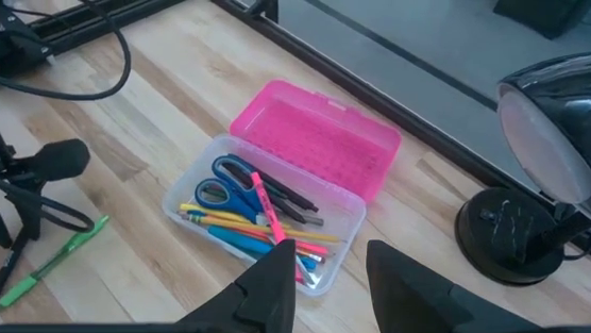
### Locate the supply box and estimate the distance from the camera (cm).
x=268, y=228, 40 cm

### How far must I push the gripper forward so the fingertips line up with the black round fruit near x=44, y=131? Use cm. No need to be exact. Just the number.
No black round fruit visible

